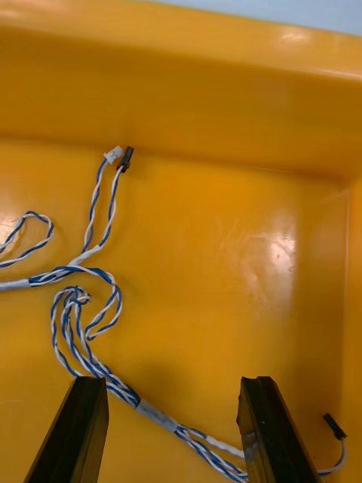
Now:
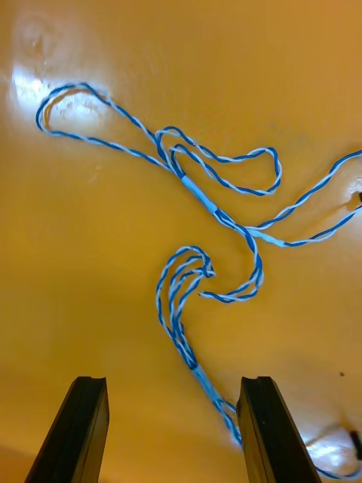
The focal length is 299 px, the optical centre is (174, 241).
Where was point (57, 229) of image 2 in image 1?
out of view
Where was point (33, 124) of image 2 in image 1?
out of view
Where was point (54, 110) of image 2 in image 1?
out of view
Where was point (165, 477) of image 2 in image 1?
out of view
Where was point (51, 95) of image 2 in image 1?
out of view
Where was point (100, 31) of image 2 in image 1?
out of view
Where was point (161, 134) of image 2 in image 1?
out of view
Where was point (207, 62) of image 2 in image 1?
out of view
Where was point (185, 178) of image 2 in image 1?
out of view
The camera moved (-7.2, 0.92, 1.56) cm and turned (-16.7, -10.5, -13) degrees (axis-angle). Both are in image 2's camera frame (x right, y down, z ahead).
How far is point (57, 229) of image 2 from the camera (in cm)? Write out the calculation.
Same point in image 1: out of view, so can't triangulate
Estimated depth: about 14.1 cm
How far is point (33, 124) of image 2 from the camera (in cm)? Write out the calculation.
Same point in image 1: out of view, so can't triangulate
Estimated depth: about 13.3 cm
